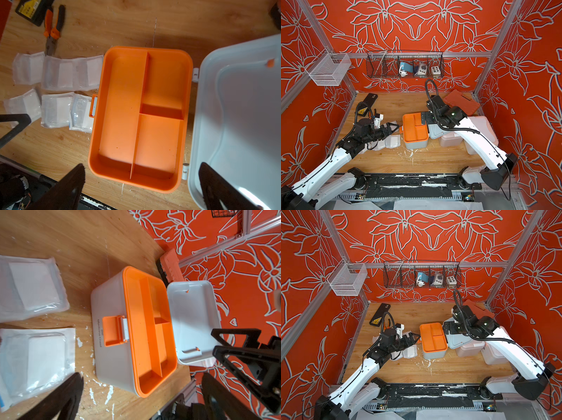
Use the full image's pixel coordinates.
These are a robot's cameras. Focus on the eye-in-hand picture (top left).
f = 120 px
Operator: Judging by the image, how wide do you think the gauze seen at (58, 109) is?
a) 24.5 centimetres b) 40.9 centimetres c) 14.8 centimetres d) 8.9 centimetres
Robot: d) 8.9 centimetres
Operator: Range to the gauze seen at (58, 109)?
a) 142.6 centimetres b) 71.7 centimetres c) 283.7 centimetres d) 36.1 centimetres
Robot: d) 36.1 centimetres
